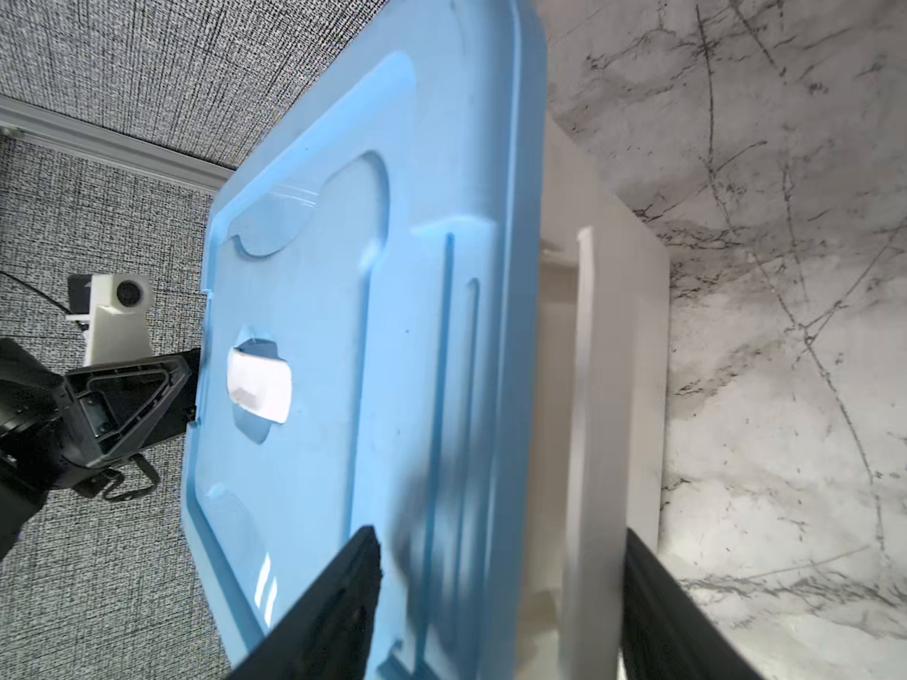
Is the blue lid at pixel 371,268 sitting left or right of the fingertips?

Left, as far as I can tell.

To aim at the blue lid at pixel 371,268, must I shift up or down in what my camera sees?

Up.

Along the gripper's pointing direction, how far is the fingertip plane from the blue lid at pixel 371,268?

Still 0.051m.

